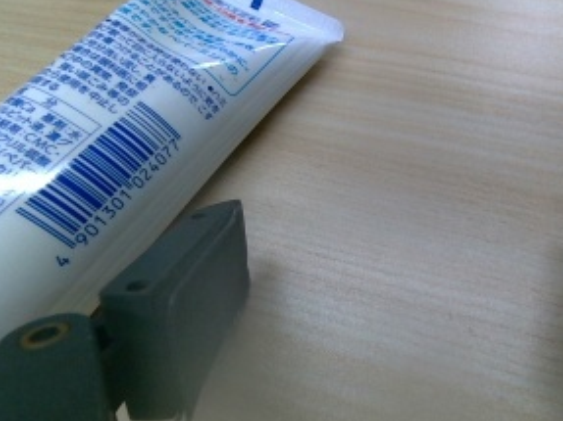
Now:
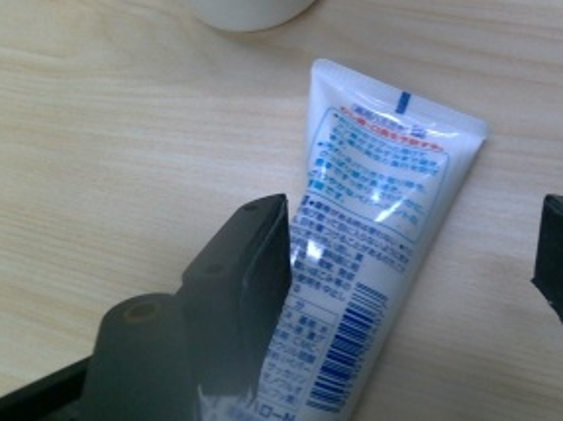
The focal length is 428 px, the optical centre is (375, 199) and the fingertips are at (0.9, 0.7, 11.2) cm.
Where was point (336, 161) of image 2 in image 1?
[157, 4]
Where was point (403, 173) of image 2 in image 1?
[236, 38]
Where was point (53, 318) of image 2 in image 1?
out of view
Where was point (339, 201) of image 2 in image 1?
[145, 29]
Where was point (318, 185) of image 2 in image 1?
[124, 10]
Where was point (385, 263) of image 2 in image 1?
[183, 95]
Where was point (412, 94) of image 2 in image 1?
out of view
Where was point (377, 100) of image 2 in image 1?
out of view
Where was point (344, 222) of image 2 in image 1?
[143, 45]
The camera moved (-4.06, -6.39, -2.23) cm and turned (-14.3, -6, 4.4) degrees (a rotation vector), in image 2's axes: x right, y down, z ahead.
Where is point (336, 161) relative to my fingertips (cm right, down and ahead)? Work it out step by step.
Match in image 1: (157, 4)
Lens distortion: small
Without the rotation = (157, 4) rotated by (14.3, 6, -4.4) degrees = (163, -110)
Parallax in y = -110 − 161 = -271 px
Pixels from centre = -110 − 199 = -309 px
Depth = (focal length × move down − pixels from centre × move ahead) / parallax = (428 × (-6.39) − (-309) × (-2.23)) / (-271) = (-2734.92 − 689.07) / (-271) = -3423.99 / (-271) = 12.6 cm
Right of the camera = (x − centre x) × depth / focal length = (336 − 375) × 12.6 / 428 = -1.1 cm
Down from the camera = (y − centre y) × depth / focal length = (161 − 199) × 12.6 / 428 = -1.1 cm
From the fingertips = (right, down, depth) − fingertips = (-1.1, -1.1, 12.6) − (0.9, 0.7, 11.2) = (-2.0, -1.8, 1.4) cm
Between the fingers? no
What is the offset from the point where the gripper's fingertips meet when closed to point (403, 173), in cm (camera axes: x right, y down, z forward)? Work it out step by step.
Match in image 1: (236, 38)
Lens distortion: small
Without the rotation = (236, 38) rotated by (14.3, 6, -4.4) degrees = (252, -80)
Parallax in y = -80 − 173 = -253 px
Pixels from centre = -80 − 199 = -279 px
Depth = (focal length × move down − pixels from centre × move ahead) / parallax = (428 × (-6.39) − (-279) × (-2.23)) / (-253) = (-2734.92 − 622.17) / (-253) = -3357.09 / (-253) = 13.3 cm
Right of the camera = (x − centre x) × depth / focal length = (403 − 375) × 13.3 / 428 = 0.9 cm
Down from the camera = (y − centre y) × depth / focal length = (173 − 199) × 13.3 / 428 = -0.8 cm
From the fingertips = (right, down, depth) − fingertips = (0.9, -0.8, 13.3) − (0.9, 0.7, 11.2) = (0.0, -1.5, 2.1) cm
Between the fingers? no
